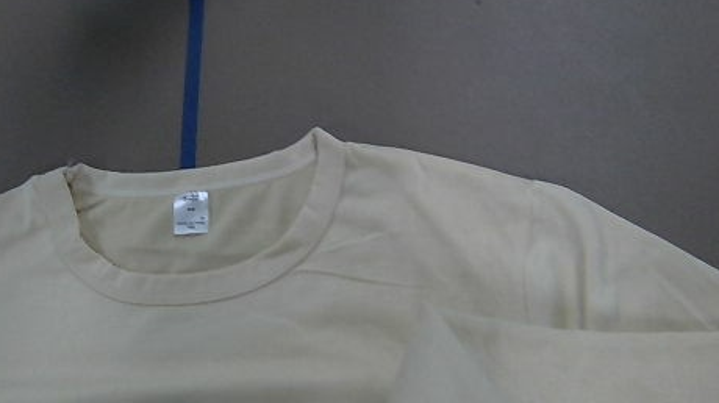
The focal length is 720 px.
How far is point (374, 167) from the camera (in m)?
0.430
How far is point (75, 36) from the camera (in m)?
0.490
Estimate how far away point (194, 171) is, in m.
0.445
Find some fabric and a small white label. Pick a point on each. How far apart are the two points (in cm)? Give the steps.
Fabric: at (191, 392), depth ≈ 40.0 cm
Small white label: at (191, 208), depth ≈ 43.6 cm
Gap in the image plane ≈ 10.1 cm
Depth gap = 43.6 - 40.0 = 3.6 cm
Total distance = √(gap in the image plane² + depth gap²) = √(10.1² + 3.6²) = 10.7 cm
